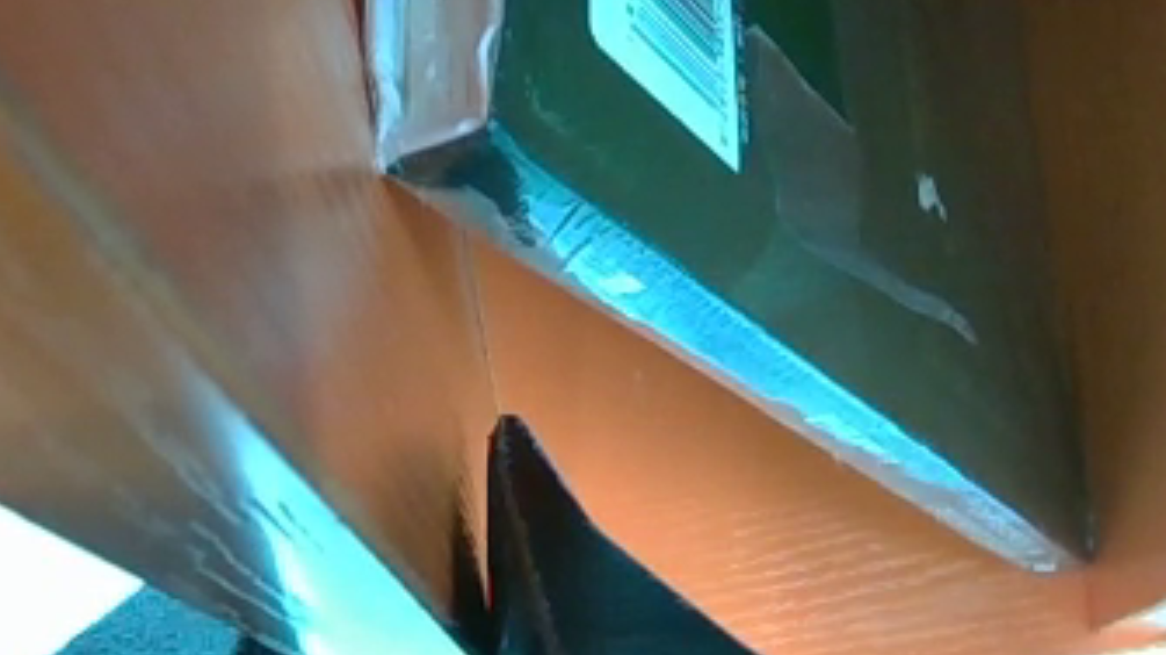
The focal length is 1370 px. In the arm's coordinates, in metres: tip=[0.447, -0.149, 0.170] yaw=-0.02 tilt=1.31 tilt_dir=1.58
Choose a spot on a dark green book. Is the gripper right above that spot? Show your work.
Dark green book: pixel (697, 12)
Going straight down, the gripper lands at: (435, 434)
Error right in the image ≈ 0.032 m
Error up in the image ≈ 0.048 m
Image right, in the arm's axes = (cos(yaw), sin(yaw)) = (cos(-0.02), sin(-0.02)) = (1.000, -0.020)
Image up, in the arm's axes = (-sin(yaw), cos(yaw)) = (0.020, 1.000)
Move = error right × image right + error up × image up = 0.032 × (1.000, -0.020) + 0.048 × (0.020, 1.000) = (0.033, 0.047) m
Goal = tip + move = (0.447, -0.149) + (0.033, 0.047) = (0.480, -0.102) m
Distance to move = √(0.033² + 0.047²) = 0.057 m
Lined up (within 0.02 m)? 0.057 ≥ 0.02, so no
